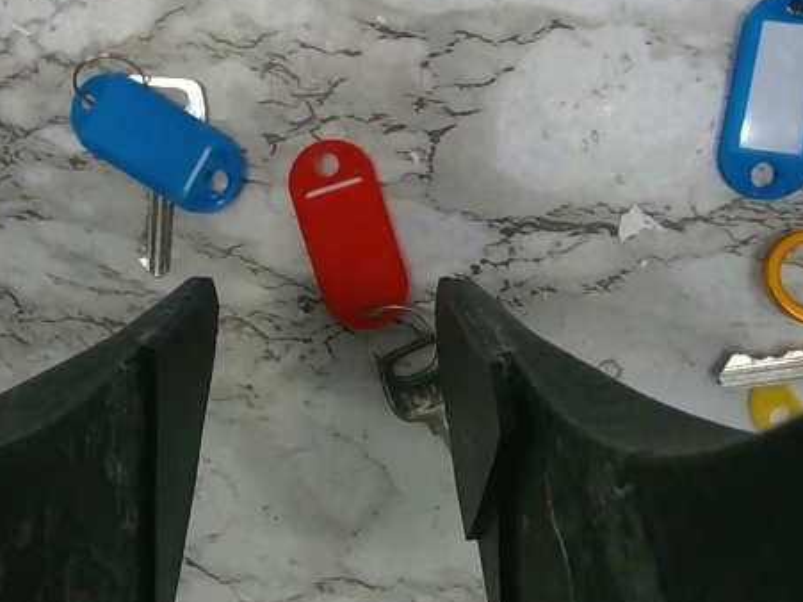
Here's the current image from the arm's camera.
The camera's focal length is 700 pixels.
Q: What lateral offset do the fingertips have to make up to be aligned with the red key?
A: 0.5 centimeters to the right
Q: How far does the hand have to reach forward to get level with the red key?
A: 2.5 centimeters
